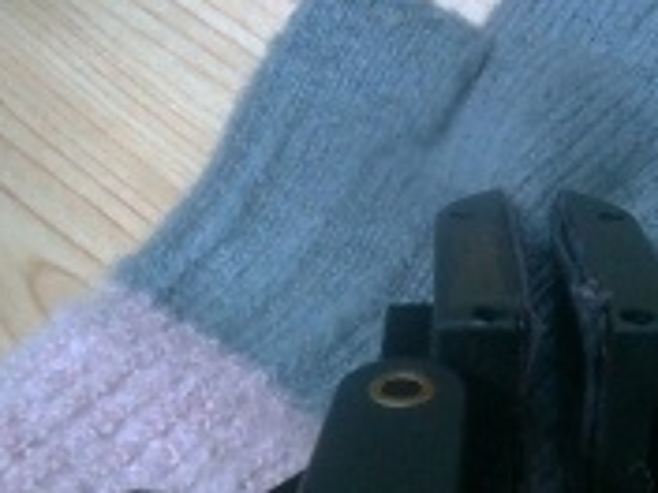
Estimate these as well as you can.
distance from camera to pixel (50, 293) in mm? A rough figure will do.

Approx. 155 millimetres.

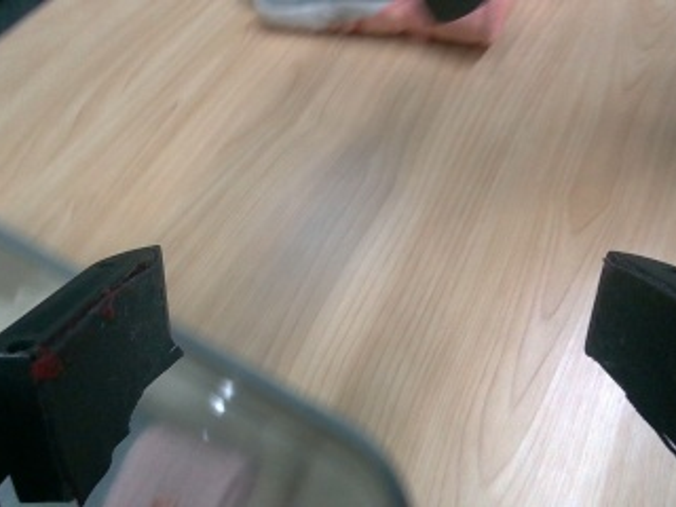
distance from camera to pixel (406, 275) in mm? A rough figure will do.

Approx. 257 millimetres.

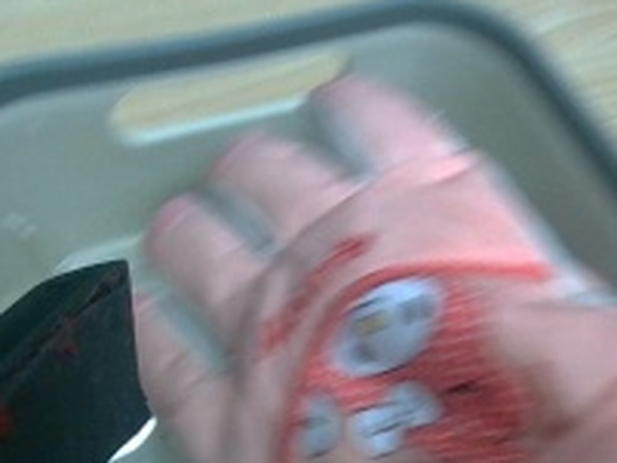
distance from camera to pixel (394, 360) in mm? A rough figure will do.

Approx. 165 millimetres.

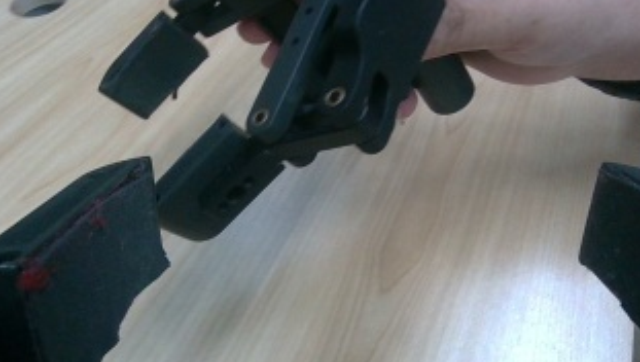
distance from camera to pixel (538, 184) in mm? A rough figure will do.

Approx. 286 millimetres.

